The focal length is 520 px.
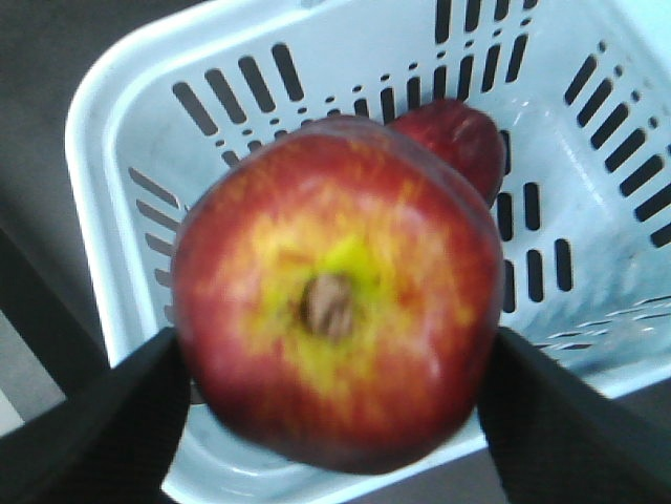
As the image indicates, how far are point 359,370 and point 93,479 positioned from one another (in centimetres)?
4.4

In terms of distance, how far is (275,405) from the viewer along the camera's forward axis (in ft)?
0.314

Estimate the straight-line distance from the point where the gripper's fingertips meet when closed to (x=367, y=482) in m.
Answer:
0.079

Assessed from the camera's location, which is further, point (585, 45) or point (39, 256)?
point (39, 256)

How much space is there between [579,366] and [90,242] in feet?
0.617

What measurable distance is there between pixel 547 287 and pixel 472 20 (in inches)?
6.57

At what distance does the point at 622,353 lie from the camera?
20.2 centimetres

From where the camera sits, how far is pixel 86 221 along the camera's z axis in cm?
19.2

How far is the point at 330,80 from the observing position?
0.262 meters

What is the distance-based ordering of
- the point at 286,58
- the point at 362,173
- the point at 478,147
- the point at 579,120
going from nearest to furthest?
the point at 362,173, the point at 286,58, the point at 478,147, the point at 579,120

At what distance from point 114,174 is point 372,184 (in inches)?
5.75

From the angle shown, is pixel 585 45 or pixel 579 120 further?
pixel 579 120

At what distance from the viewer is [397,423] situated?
9.4 centimetres

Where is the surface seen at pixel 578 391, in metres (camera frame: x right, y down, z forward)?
(0.041, 0.026, 0.089)

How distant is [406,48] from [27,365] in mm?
258

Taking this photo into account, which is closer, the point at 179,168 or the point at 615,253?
the point at 179,168

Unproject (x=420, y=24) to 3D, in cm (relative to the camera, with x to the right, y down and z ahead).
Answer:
(3.9, -10.0, 25.0)

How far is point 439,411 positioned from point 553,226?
0.275m

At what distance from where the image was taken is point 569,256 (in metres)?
0.334

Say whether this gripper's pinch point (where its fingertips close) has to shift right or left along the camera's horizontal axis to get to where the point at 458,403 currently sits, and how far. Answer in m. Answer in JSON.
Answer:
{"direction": "right", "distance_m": 0.022}

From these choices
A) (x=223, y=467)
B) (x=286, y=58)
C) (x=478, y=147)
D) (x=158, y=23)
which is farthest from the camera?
(x=478, y=147)

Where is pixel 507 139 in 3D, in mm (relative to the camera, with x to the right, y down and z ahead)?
(113, -64, 350)

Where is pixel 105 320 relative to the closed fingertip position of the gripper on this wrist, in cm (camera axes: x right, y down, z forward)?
(-8.2, 0.0, 6.2)

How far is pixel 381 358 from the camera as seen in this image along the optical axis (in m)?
0.094

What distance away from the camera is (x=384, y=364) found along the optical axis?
3.69 inches

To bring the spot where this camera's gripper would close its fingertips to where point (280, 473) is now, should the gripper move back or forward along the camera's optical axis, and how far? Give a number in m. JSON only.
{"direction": "forward", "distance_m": 0.075}

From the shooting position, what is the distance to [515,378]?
0.101 metres
